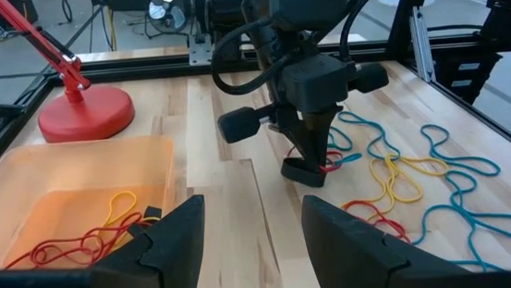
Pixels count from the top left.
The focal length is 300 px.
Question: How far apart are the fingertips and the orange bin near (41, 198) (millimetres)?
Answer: The gap is 345 millimeters.

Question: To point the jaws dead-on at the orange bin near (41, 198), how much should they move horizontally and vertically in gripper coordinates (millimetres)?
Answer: The gripper should go 236 millimeters left and 116 millimeters down.

